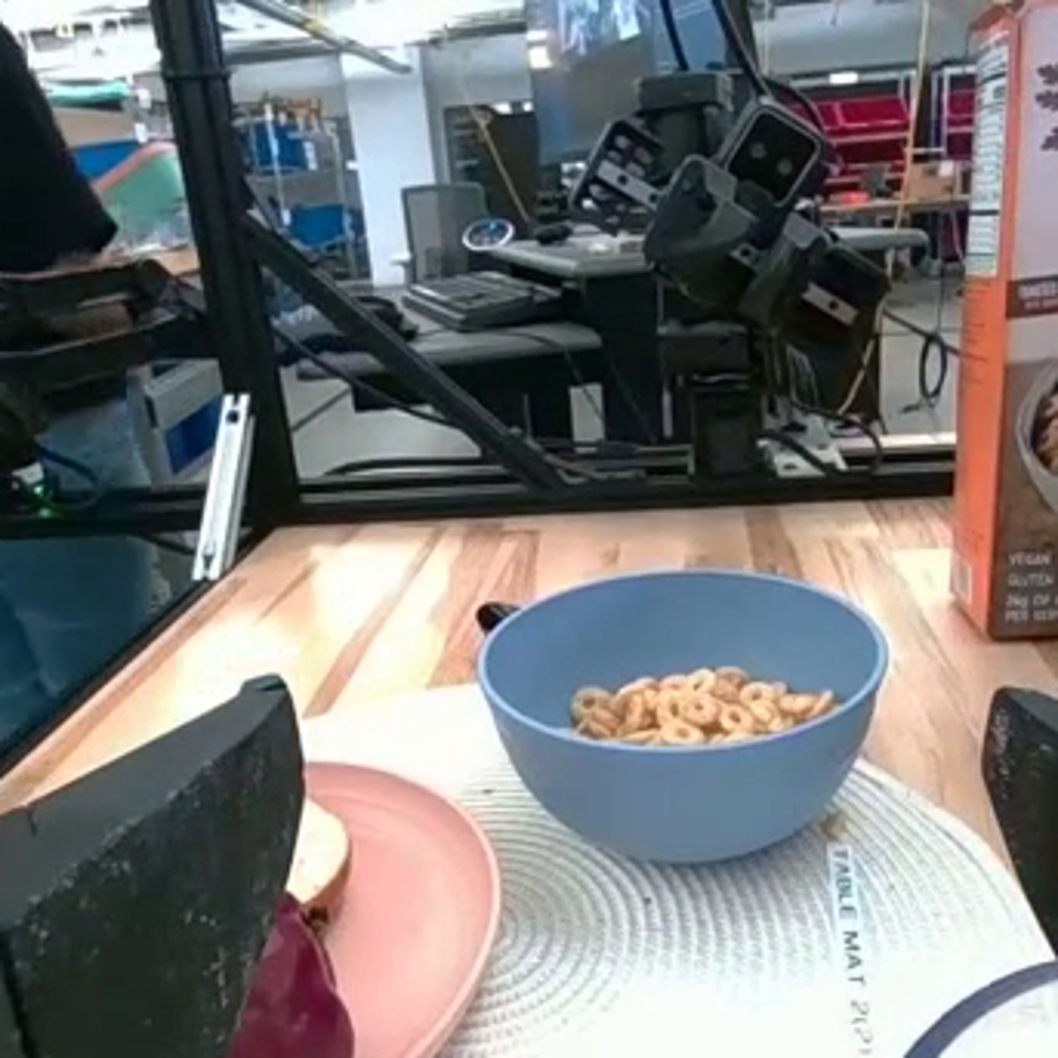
Operator: How far off is the bowl at column 664, row 803 from the plate at column 411, row 929 (inches)? Just the number.
Robot: 3.8
Operator: For my lab report, what is the width of the bowl at column 664, row 803 (inches)? Just the number.
Robot: 4.9
Operator: Camera-to-plate at column 411, row 929 range (inches)? Just the number.
Robot: 13.1
